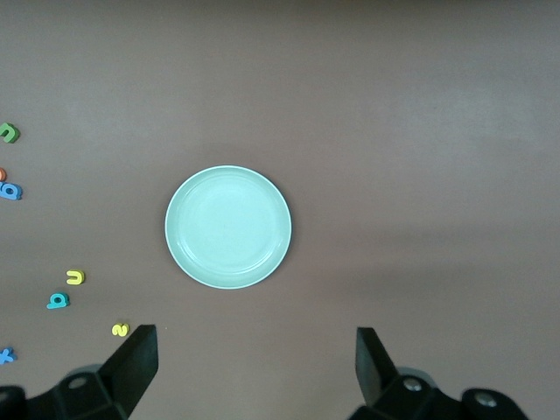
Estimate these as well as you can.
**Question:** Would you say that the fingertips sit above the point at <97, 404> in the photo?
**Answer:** yes

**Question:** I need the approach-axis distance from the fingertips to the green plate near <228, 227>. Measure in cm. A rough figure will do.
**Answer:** 39 cm

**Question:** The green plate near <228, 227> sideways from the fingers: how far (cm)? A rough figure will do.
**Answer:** left: 7 cm

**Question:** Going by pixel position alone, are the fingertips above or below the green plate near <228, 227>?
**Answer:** below

